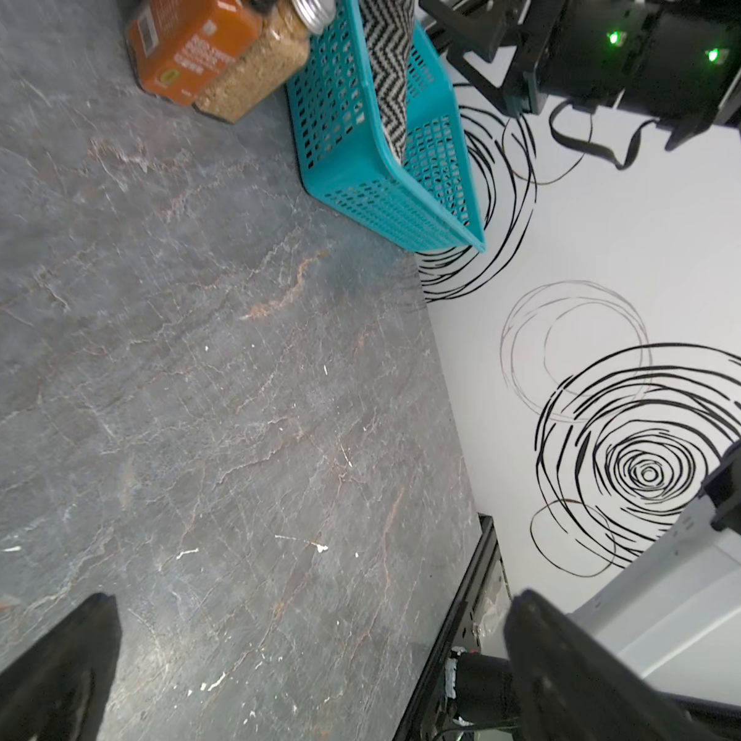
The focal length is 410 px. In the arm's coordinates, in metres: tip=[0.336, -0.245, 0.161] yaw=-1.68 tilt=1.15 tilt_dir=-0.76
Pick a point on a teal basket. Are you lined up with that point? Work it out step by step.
Teal basket: at (410, 199)
Where the gripper would land if it went straight down: (30, 574)
Offset right in the image: about 0.252 m
Offset up in the image: about 0.317 m
Image right, in the arm's axes = (cos(yaw), sin(yaw)) = (cos(-1.68), sin(-1.68)) = (-0.109, -0.994)
Image up, in the arm's axes = (-sin(yaw), cos(yaw)) = (0.994, -0.109)
Move = offset right * image right + offset up * image up = 0.252 * (-0.109, -0.994) + 0.317 * (0.994, -0.109) = (0.288, -0.285) m
Target = tip + move = (0.336, -0.245) + (0.288, -0.285) = (0.624, -0.530) m
Length of the move = sqrt(0.288^2 + (-0.285)^2) = 0.405 m
Lined up (within 0.02 m)? 0.405 >= 0.02, so no
